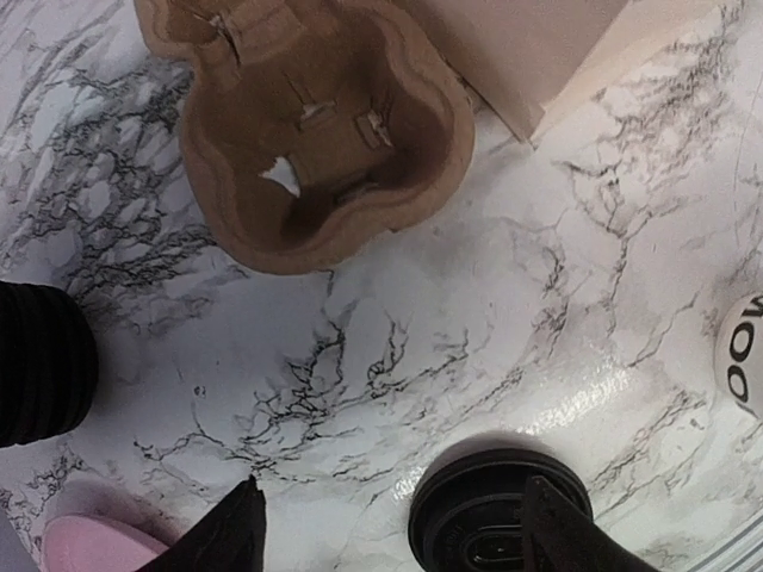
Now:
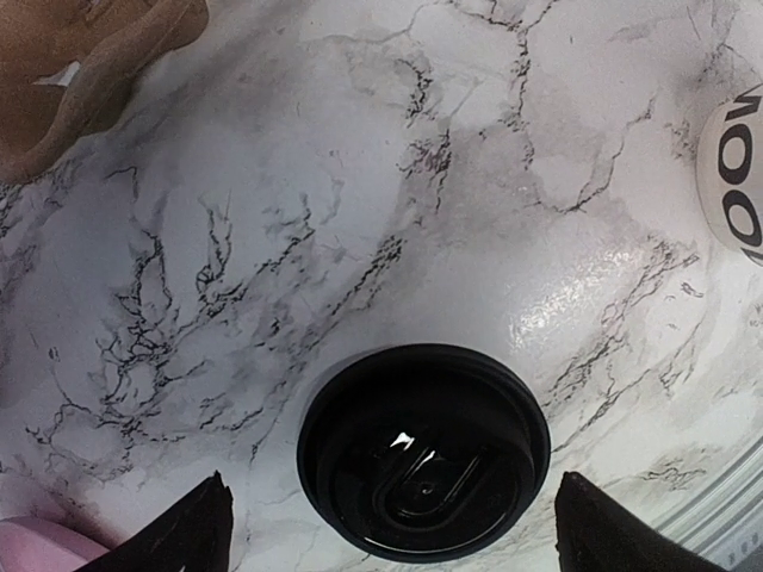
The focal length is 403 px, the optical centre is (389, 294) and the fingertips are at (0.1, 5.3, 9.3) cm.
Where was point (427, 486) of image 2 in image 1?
[500, 546]
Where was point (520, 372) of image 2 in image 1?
[575, 468]
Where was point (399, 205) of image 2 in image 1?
[527, 348]
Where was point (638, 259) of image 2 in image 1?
[665, 401]
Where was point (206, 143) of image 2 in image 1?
[399, 272]
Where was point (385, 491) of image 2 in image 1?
[469, 542]
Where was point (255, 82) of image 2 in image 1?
[445, 237]
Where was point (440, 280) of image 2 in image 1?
[540, 401]
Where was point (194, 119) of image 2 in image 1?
[392, 251]
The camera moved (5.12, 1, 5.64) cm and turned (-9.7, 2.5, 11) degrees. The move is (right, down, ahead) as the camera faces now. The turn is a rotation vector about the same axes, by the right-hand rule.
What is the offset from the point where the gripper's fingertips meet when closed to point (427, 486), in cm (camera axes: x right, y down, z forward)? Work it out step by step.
Match in image 1: (500, 546)
Lens distortion: too large to triangulate
Depth by eye ≈ 11.6 cm
Right of the camera ≈ 1.2 cm
Down from the camera ≈ 6.0 cm
From the fingertips = (right, down, depth) − fingertips = (1.2, 6.0, 11.6) − (0.1, 5.3, 9.3) = (1.1, 0.7, 2.3) cm
Would closing now pinch that exact spot? no
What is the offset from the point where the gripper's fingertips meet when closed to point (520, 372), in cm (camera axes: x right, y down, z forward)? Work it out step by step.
Match in image 1: (575, 468)
Lens distortion: too large to triangulate
Depth by eye ≈ 12.7 cm
Right of the camera ≈ 4.3 cm
Down from the camera ≈ 2.6 cm
From the fingertips = (right, down, depth) − fingertips = (4.3, 2.6, 12.7) − (0.1, 5.3, 9.3) = (4.2, -2.7, 3.4) cm
Would closing now pinch that exact spot? no
